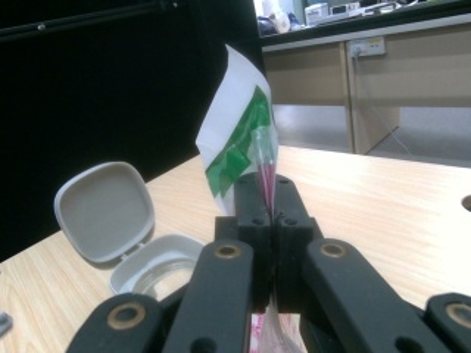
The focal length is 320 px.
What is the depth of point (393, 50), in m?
1.460
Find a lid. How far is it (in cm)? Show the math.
Pixel: (102, 202)
Opposite edges: (68, 236), (145, 184)
Apparent size = √((145 - 68)² + (236 - 184)²) = 93 px
True size ≈ 7.5 cm
Depth = focal length · true size / apparent size = 320 · 7.5 / 93 = 25.8 cm
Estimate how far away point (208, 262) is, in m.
0.066
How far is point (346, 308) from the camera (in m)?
0.054
